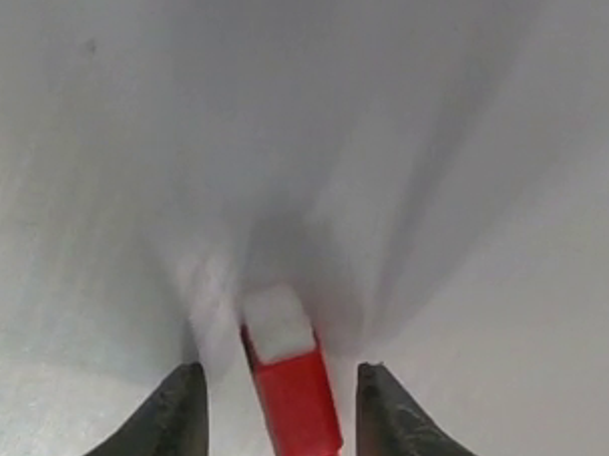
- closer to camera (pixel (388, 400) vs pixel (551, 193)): pixel (388, 400)
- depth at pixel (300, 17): 12 cm
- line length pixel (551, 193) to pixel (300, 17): 5 cm
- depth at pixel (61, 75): 12 cm
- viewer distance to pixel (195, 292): 14 cm
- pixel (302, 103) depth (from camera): 13 cm
